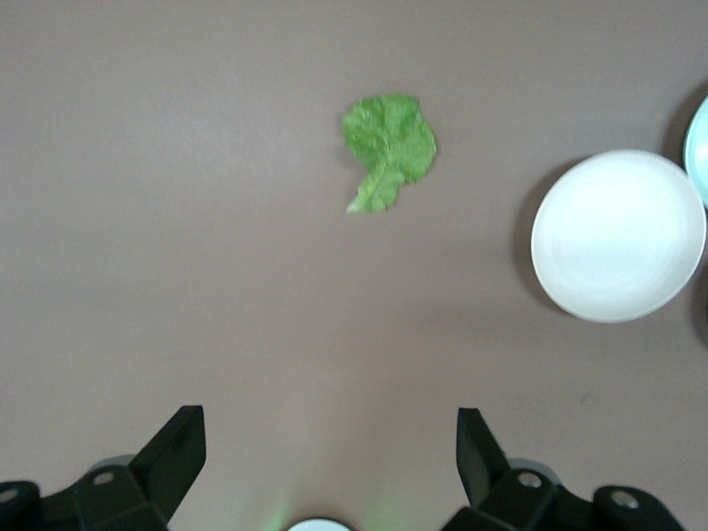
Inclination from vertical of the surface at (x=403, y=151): 89°
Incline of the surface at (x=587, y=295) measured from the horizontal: 15°
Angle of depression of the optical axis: 79°
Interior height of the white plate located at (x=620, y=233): 17 mm
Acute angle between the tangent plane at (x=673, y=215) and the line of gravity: 72°
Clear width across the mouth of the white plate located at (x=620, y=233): 215 mm
